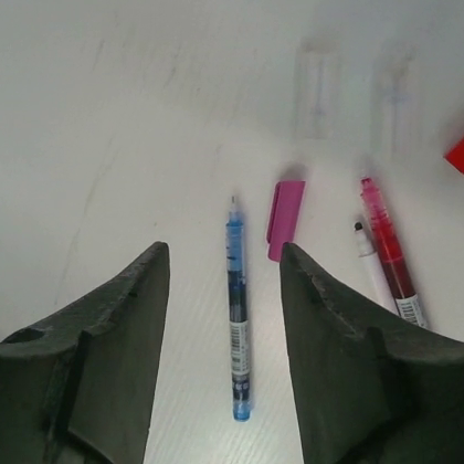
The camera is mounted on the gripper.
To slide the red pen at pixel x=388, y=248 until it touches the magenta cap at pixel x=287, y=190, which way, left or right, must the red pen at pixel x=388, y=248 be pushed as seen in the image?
Left.
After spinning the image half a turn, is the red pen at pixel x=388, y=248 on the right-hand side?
No.
